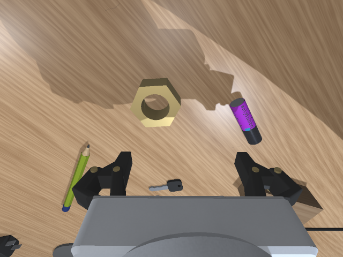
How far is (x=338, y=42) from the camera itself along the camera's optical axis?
150 mm

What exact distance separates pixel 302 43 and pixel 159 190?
0.218 meters

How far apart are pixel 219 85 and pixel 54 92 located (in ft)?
0.506

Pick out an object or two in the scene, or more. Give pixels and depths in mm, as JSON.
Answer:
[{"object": "nut", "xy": [150, 113], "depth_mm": 174}, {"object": "charger", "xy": [8, 246], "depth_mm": 302}, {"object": "battery", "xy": [246, 121], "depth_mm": 173}, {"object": "pencil", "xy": [76, 178], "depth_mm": 224}, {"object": "key", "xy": [169, 186], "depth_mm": 238}]

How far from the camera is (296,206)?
210 mm

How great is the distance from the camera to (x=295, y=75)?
0.539 feet

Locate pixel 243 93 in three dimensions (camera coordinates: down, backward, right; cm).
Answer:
(-3.2, -17.4, 6.8)

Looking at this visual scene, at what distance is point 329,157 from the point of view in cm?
21.4

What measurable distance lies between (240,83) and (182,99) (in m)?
0.054

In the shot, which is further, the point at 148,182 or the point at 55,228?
the point at 55,228

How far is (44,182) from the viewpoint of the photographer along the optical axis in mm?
242

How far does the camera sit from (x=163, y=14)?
141 millimetres

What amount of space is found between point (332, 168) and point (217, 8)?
226 millimetres

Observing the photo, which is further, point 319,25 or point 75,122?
point 75,122

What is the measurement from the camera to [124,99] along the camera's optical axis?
0.178 meters

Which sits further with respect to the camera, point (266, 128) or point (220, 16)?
point (266, 128)

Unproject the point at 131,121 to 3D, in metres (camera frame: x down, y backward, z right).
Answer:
(-0.007, -0.191, -0.041)

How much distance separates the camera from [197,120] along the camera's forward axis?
0.622 feet
